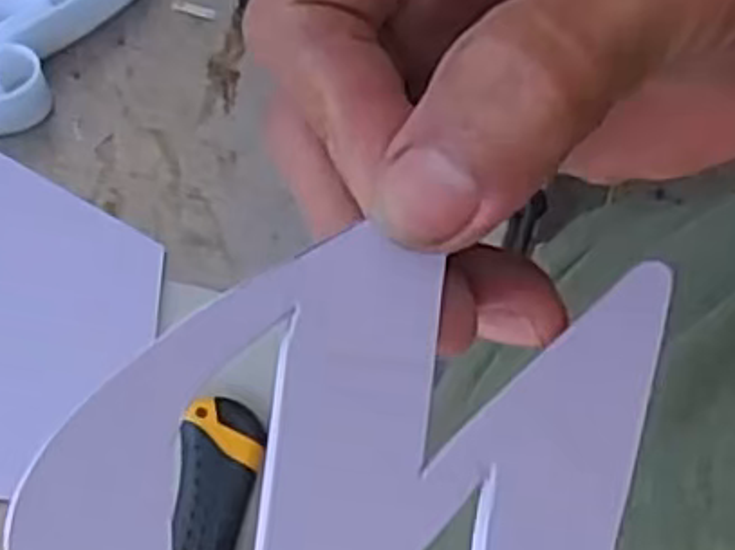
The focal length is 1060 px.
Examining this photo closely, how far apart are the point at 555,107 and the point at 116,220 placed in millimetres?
397

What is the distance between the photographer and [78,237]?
52.0cm

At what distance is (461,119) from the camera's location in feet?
0.55

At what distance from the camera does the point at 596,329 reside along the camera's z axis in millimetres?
193

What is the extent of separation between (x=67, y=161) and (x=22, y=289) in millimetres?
78

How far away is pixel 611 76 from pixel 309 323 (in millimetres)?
58

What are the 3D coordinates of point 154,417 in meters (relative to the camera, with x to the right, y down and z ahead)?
(-0.033, 0.022, 0.161)

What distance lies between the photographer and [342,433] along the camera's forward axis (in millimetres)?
173

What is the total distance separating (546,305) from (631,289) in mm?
15

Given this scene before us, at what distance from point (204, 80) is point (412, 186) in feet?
1.38

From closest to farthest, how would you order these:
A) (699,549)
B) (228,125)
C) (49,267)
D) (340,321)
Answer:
(340,321)
(699,549)
(49,267)
(228,125)

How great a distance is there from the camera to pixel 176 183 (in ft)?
1.81

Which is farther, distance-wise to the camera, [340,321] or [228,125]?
[228,125]

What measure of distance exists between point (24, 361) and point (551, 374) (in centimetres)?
37.4

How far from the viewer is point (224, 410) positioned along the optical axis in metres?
0.50

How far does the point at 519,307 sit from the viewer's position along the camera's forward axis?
0.20 m

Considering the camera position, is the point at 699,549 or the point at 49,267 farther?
the point at 49,267

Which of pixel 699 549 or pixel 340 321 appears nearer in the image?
pixel 340 321

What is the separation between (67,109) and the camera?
1.828 feet

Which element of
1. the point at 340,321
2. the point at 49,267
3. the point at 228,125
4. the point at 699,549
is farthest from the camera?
the point at 228,125

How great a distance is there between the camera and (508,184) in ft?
0.56

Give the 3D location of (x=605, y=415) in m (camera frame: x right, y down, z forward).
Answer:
(0.040, 0.024, 0.188)

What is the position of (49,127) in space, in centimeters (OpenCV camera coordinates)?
(-17.0, -8.0, 55.4)
